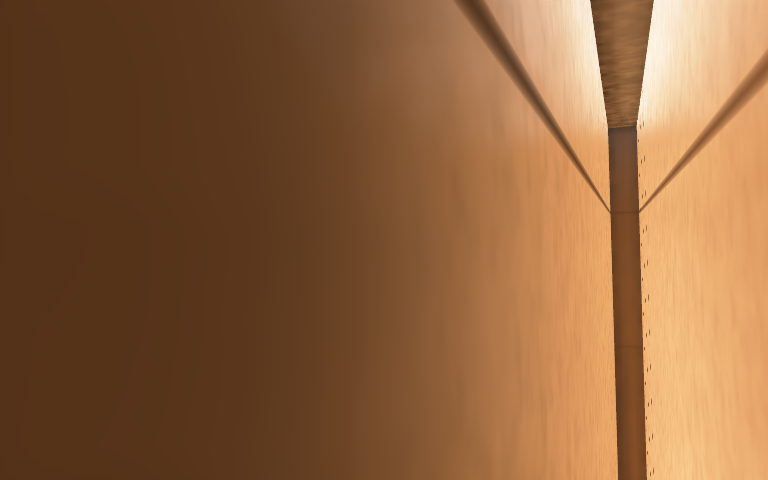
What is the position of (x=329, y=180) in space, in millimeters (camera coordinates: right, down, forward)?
(-10, -10, 106)

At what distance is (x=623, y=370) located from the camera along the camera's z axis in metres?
2.70

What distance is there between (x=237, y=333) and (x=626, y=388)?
2916mm

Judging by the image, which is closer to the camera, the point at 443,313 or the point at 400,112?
the point at 400,112

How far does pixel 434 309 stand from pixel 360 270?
50 mm

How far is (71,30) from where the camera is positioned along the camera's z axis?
5.7cm

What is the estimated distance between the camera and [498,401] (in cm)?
24.0

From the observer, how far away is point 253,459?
82 mm

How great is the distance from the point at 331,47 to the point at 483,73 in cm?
13.4

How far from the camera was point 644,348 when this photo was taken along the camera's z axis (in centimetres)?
248.0

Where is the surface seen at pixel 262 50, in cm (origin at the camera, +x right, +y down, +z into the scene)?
(-1.8, -2.7, 8.7)

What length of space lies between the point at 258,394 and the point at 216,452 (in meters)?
0.01

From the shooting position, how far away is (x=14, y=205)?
0.05 metres

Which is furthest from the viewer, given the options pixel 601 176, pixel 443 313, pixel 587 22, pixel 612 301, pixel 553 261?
pixel 612 301

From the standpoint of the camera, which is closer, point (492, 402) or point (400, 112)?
point (400, 112)

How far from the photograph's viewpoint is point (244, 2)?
83 millimetres

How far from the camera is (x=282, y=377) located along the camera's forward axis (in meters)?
0.09

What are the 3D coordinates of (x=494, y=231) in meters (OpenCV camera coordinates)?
(0.044, -0.003, 0.242)

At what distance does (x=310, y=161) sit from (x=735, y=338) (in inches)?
16.71

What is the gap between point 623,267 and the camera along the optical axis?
2.69 metres

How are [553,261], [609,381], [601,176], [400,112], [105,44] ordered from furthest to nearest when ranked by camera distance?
[609,381] > [601,176] > [553,261] > [400,112] > [105,44]

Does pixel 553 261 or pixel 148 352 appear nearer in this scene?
pixel 148 352

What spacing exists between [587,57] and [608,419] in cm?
100.9
